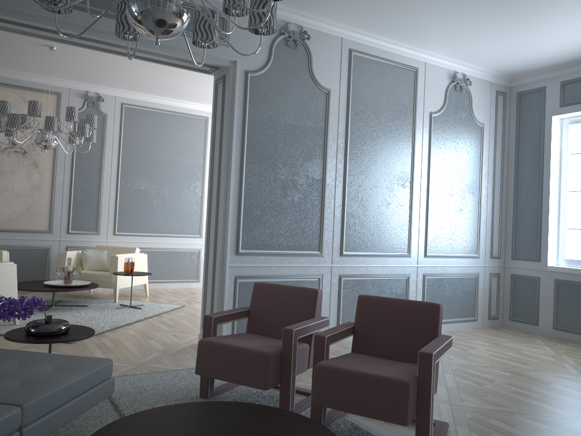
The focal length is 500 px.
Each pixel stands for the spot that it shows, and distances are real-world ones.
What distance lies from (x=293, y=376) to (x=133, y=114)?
5479 millimetres

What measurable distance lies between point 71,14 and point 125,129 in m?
3.84

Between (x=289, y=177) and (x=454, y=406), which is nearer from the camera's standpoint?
(x=454, y=406)

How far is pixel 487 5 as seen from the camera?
3.86 metres

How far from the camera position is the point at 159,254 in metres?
7.24

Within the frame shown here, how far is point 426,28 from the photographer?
4334 millimetres

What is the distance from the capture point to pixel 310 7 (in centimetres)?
403

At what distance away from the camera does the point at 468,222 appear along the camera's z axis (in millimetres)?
5274

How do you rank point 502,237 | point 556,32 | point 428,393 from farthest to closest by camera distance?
point 502,237 → point 556,32 → point 428,393

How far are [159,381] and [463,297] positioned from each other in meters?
3.39

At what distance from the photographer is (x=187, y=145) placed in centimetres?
747

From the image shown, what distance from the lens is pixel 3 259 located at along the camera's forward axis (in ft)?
18.5

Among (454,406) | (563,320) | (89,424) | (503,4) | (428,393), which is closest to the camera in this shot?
(428,393)

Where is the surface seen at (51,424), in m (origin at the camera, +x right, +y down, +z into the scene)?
(-0.83, 0.75, 1.75)

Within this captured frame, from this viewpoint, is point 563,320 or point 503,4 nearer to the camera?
point 503,4

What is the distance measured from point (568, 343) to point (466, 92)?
2669 millimetres

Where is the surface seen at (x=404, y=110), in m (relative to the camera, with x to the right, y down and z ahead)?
(1.09, -0.94, 4.80)

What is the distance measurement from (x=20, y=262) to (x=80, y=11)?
4133 millimetres

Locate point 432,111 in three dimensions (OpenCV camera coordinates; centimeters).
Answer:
(141, -97, 500)

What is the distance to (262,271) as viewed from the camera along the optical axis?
4.00 metres

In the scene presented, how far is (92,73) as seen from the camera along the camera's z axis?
620 cm

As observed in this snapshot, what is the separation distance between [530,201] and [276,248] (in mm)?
2997

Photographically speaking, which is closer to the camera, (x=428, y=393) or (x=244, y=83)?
(x=428, y=393)
